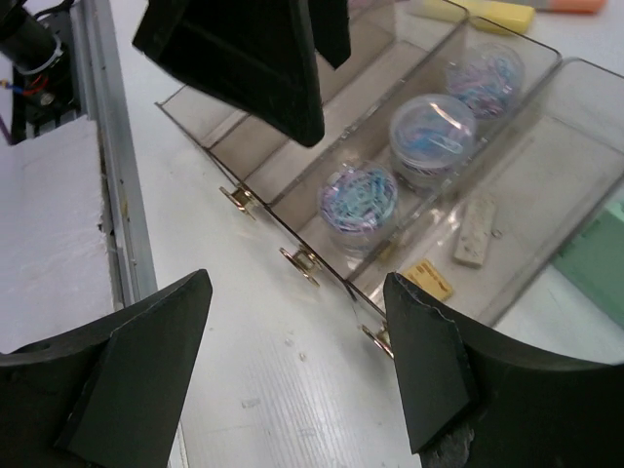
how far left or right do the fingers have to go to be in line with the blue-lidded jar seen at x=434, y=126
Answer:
93 mm to the right
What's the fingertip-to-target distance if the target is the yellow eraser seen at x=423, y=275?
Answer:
154 mm
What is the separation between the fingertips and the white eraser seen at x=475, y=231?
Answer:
183 mm
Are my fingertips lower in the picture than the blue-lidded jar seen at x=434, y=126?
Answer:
yes
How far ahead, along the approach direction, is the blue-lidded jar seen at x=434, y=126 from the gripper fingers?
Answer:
156 mm
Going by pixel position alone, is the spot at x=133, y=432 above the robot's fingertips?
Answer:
no
